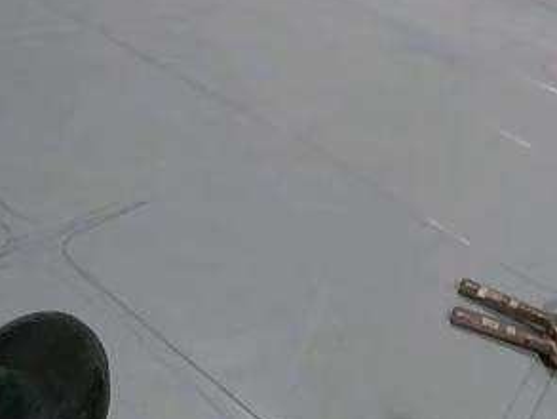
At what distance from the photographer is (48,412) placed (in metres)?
0.080

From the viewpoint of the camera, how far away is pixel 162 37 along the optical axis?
349 mm

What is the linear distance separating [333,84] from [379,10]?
18.1 cm

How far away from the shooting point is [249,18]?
0.417 meters

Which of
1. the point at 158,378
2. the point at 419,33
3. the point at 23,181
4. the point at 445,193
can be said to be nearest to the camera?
the point at 158,378

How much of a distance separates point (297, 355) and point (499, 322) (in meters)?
0.059

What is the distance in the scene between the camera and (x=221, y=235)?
20.6cm

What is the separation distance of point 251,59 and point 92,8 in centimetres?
7.6

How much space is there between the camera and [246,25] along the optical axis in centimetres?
40.0

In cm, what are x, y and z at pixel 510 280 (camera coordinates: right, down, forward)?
(6.7, 2.1, 22.1)

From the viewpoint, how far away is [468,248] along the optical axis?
9.21 inches

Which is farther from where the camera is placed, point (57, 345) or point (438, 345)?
point (438, 345)

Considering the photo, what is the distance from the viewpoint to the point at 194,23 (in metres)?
0.380

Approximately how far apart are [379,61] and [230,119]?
146mm

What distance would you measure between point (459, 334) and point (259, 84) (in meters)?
0.164

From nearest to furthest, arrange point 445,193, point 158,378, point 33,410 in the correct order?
point 33,410 < point 158,378 < point 445,193

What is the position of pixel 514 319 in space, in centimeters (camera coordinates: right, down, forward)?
(6.3, 2.9, 20.3)

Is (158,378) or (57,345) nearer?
(57,345)

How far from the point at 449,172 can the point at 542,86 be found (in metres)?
0.187

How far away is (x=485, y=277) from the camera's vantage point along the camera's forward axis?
220mm

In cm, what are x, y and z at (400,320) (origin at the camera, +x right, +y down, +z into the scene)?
(3.0, 2.8, 19.0)

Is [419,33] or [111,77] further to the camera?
[419,33]

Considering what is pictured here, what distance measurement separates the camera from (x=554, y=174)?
316mm
